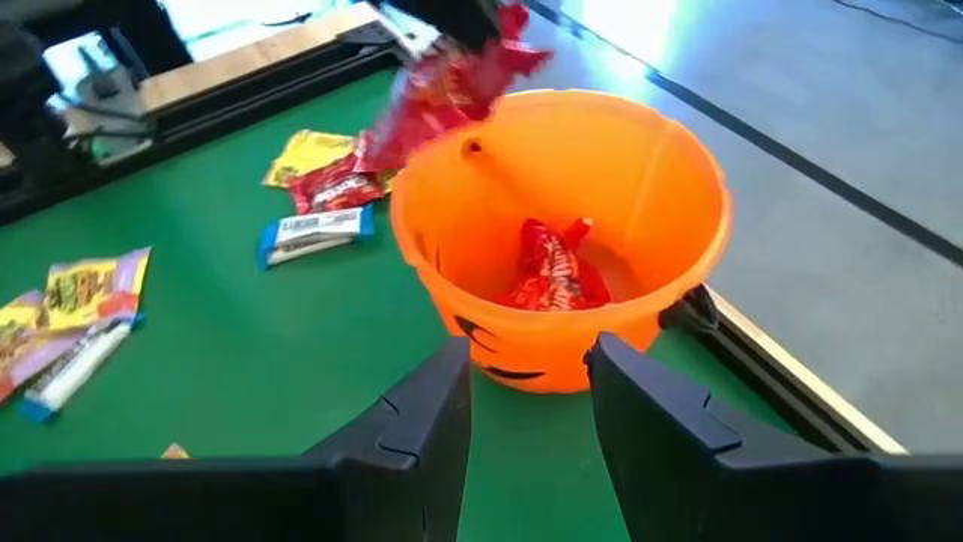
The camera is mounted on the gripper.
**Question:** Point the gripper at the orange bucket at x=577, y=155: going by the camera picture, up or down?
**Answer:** up

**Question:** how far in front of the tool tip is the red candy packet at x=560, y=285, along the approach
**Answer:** 23.1 cm

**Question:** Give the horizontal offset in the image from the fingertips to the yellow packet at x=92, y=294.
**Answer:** left: 34.2 cm

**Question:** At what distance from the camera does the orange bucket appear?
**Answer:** 34.0 cm

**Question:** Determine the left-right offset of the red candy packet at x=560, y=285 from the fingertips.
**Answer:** right: 4.0 cm

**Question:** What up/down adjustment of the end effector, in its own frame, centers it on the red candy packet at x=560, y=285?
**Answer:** down: 7.8 cm

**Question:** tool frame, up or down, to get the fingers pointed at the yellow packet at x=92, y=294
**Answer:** down

